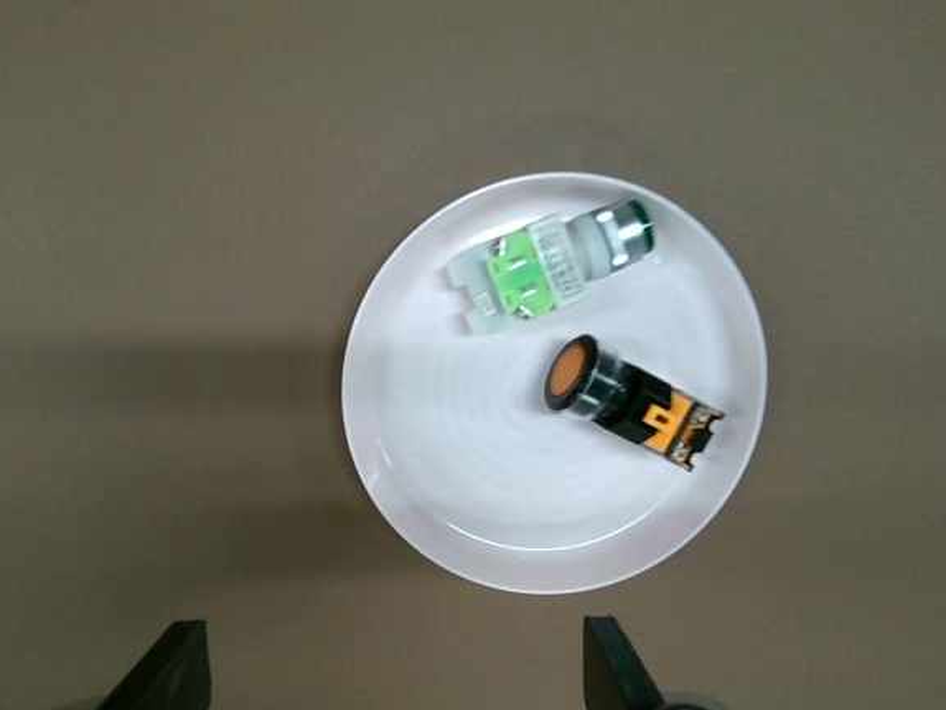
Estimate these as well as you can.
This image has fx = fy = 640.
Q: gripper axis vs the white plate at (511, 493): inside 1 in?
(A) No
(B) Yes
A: (A) No
